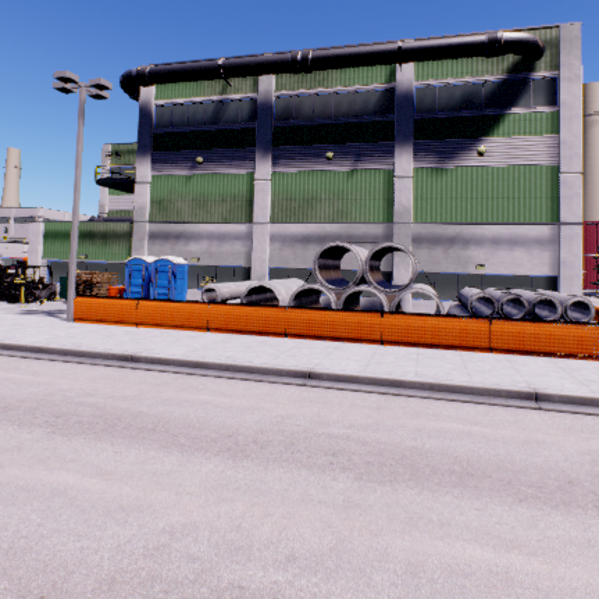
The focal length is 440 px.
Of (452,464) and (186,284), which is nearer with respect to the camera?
(452,464)

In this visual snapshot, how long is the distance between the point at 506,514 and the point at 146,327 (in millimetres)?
14518

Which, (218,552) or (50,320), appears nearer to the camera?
(218,552)

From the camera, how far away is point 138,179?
27320 mm

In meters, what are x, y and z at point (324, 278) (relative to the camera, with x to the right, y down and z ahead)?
(1.09, -0.98, 19.10)

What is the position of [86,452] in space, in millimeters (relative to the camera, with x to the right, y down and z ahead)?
(-3109, 2184, 6920)

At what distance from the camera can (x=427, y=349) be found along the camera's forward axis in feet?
47.4

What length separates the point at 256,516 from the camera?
5.37 metres

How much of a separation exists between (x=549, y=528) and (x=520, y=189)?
20.2 metres

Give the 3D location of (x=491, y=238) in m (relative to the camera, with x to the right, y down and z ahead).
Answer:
(9.79, -3.20, 22.30)

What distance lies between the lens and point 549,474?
6.57 metres

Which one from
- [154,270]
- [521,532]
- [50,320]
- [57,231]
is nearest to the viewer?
[521,532]

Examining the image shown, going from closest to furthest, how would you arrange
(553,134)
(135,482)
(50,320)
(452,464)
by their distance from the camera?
(135,482)
(452,464)
(50,320)
(553,134)

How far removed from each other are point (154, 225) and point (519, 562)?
1037 inches

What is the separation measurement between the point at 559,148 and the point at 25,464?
24.0m

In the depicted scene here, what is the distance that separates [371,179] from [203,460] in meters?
19.9

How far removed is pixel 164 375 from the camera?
11.4 m

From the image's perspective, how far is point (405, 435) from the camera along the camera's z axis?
7.88 m

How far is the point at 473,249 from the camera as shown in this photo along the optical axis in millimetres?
22577

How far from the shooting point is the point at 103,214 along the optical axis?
46.8 metres

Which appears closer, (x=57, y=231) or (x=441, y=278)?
(x=441, y=278)

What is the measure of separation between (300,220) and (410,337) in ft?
40.2

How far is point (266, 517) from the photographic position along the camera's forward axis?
535 cm
